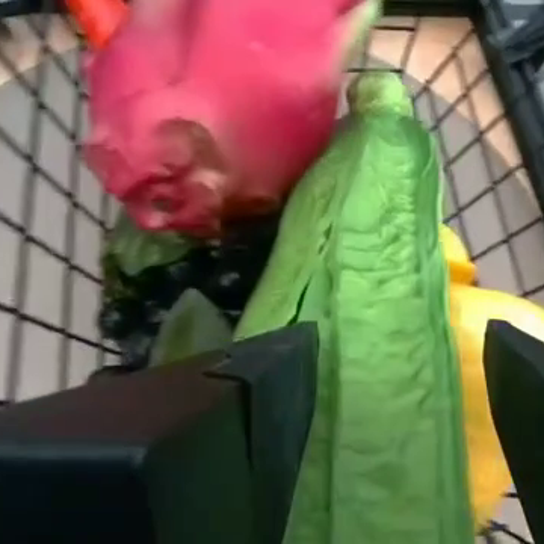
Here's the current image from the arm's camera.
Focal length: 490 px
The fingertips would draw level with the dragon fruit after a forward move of 82 millimeters.
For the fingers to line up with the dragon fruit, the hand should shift 54 millimeters left.
